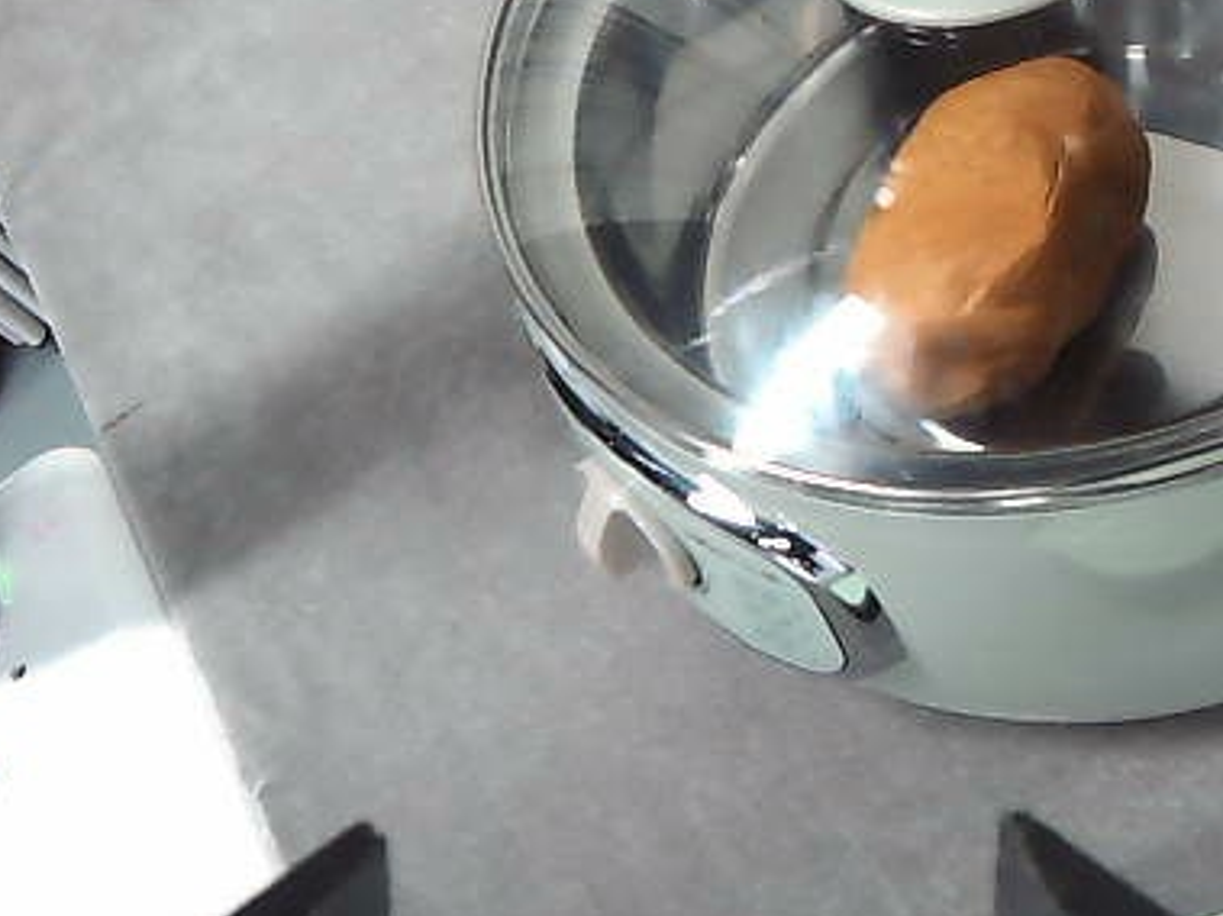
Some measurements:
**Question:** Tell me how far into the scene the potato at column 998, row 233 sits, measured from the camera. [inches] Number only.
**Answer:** 12.6

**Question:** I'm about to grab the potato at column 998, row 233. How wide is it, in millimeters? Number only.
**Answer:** 64

